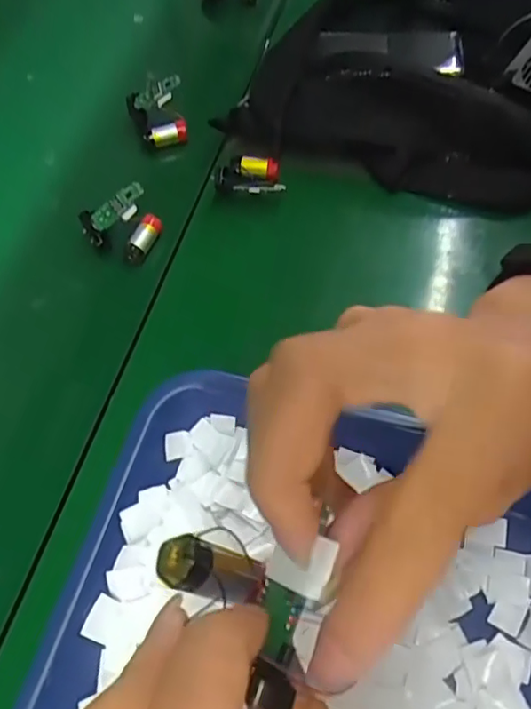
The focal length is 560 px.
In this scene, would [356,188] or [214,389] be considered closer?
[214,389]

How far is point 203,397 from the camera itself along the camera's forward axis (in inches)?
12.96

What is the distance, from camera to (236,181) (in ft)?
1.391

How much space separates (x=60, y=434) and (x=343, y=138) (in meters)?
0.314

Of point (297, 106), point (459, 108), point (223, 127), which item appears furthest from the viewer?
point (223, 127)

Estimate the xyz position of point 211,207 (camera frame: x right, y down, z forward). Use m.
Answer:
(-0.040, -0.110, 0.422)

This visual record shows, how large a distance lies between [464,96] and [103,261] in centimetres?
27.2

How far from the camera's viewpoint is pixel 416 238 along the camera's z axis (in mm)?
408

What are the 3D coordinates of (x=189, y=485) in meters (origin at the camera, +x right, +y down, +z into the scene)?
(-0.043, 0.074, 0.319)

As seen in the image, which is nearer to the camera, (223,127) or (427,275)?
(427,275)

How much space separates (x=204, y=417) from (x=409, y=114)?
9.98 inches

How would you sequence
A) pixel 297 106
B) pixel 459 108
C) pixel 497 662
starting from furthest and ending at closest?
pixel 297 106
pixel 459 108
pixel 497 662

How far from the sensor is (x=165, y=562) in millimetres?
161

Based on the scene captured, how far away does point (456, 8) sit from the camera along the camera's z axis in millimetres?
498

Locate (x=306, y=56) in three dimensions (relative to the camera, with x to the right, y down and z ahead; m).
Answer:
(0.029, -0.208, 0.394)

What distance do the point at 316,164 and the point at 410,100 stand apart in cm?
8.6

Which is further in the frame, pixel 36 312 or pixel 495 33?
pixel 495 33

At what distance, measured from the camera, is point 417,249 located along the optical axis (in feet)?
1.327

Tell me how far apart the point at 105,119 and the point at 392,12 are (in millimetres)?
302

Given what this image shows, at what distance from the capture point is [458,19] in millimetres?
522

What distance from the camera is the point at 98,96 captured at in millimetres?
512

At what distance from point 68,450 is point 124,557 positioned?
0.175 m

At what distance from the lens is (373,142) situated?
0.431m
